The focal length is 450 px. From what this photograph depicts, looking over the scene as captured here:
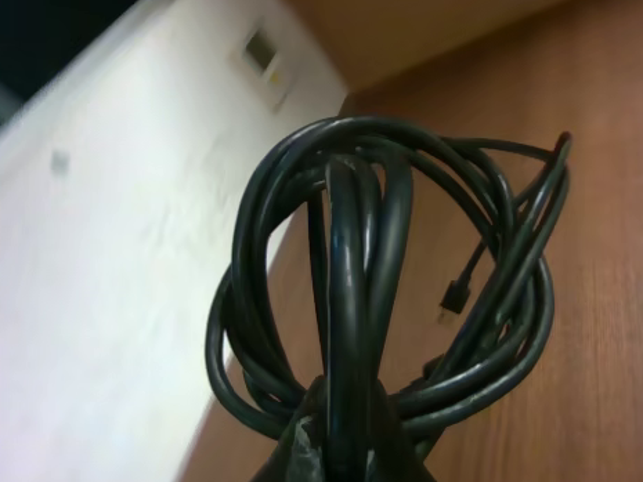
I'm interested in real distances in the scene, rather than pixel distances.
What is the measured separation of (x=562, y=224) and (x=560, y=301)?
0.098 m

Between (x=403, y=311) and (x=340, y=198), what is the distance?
1.480ft

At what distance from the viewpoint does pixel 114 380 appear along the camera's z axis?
55.4cm

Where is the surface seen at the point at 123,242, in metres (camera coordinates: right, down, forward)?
(-0.251, 0.002, 0.592)

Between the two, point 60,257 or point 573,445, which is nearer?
point 573,445

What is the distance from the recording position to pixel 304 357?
586 mm

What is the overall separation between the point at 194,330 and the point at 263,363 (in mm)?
532

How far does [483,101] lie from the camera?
0.696 metres

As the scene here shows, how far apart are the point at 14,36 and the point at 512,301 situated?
2.208ft

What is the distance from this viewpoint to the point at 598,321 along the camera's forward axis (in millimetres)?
381

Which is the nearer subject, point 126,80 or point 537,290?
point 537,290

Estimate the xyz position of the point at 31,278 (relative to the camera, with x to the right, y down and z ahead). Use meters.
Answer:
(-0.314, 0.041, 0.510)

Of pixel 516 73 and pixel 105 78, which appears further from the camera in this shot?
pixel 516 73

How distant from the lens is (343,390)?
0.078 metres

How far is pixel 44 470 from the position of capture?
1.600ft

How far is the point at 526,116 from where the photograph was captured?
60.9cm

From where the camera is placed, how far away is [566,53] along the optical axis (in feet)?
2.109

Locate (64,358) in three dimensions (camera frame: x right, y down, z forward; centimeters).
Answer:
(-28.5, 13.1, 51.9)

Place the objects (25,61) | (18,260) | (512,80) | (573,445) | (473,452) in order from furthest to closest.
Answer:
(512,80) > (25,61) > (18,260) > (473,452) > (573,445)

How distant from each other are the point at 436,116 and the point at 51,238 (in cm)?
58.6

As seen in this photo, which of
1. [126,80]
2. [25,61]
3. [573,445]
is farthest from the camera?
[126,80]

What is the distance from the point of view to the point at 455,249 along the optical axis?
1.767ft

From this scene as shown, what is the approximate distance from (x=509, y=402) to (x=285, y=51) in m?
0.753
